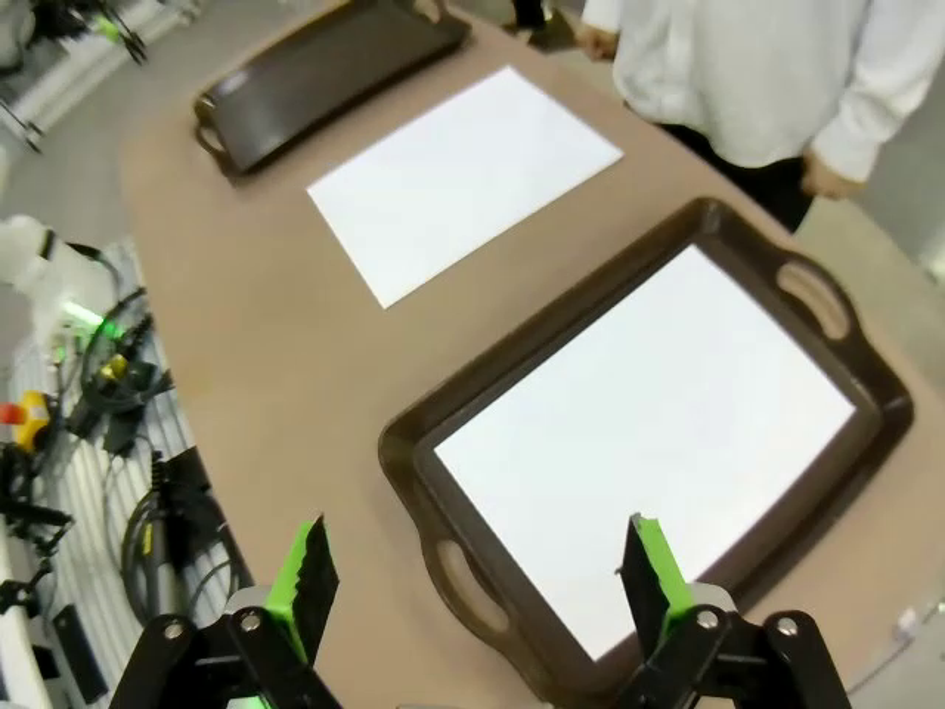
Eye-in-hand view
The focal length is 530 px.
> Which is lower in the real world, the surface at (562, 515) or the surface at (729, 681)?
The surface at (562, 515).
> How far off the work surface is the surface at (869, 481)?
Roughly 2.1 centimetres.
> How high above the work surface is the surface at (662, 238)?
Roughly 1.8 centimetres.
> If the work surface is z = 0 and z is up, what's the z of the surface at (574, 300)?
Roughly 2.0 centimetres.
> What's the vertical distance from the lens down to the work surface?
Roughly 42.4 centimetres.
